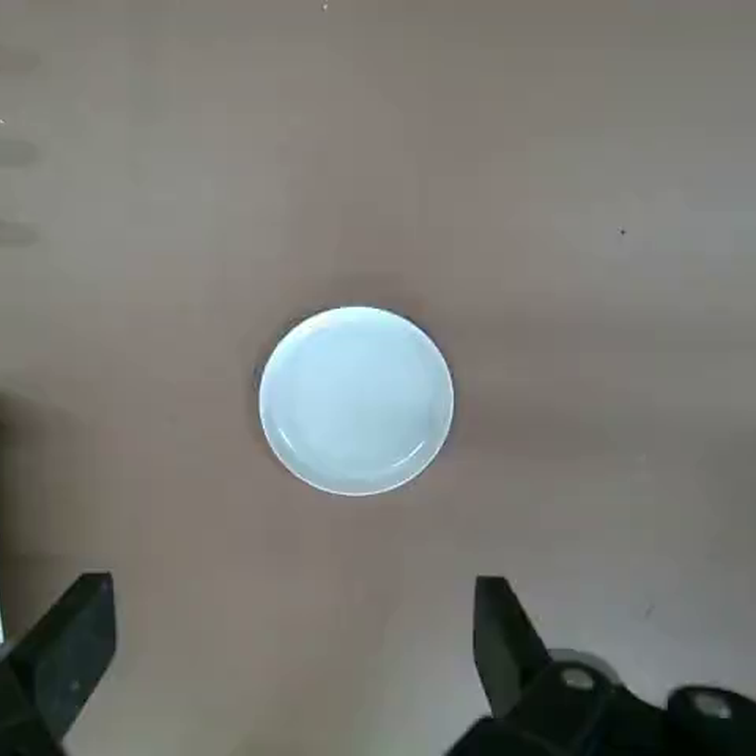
Q1. How big is the sideways gap from the hand to the plate at [356, 385], and which way?
A1. Just about 2.6 cm right.

Q2. Tell me the along-axis distance from the gripper's tips to the plate at [356, 385].
A2. 43.6 cm along the approach axis.

